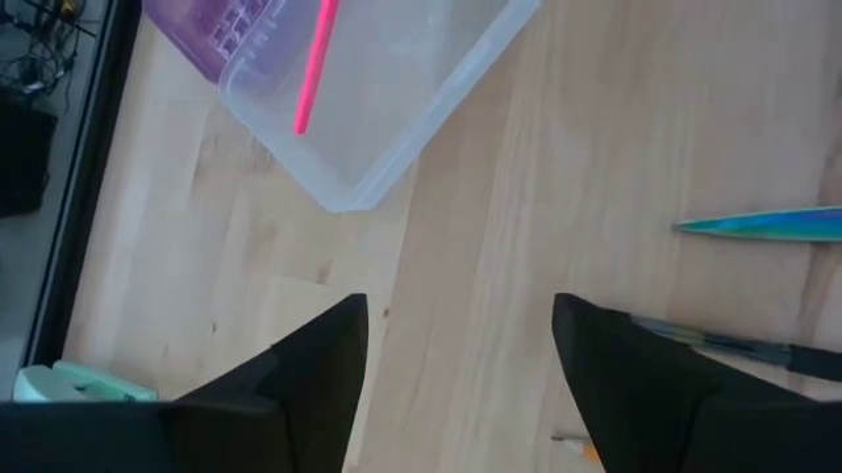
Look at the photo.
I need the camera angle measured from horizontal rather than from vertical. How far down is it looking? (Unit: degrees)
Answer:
66
